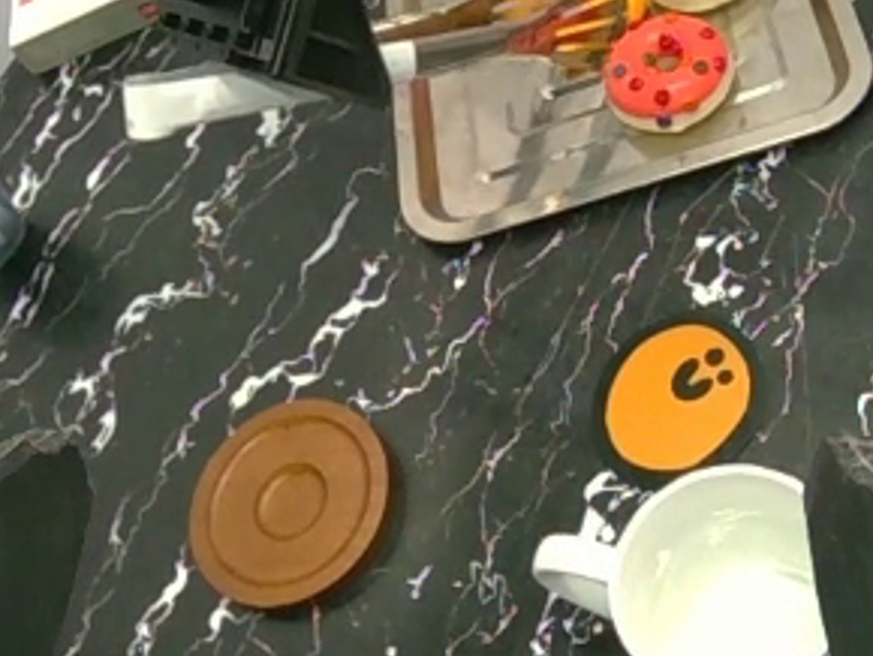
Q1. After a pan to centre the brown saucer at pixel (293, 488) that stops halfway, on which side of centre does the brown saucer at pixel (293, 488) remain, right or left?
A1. left

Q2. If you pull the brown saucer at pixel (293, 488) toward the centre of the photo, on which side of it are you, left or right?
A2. right

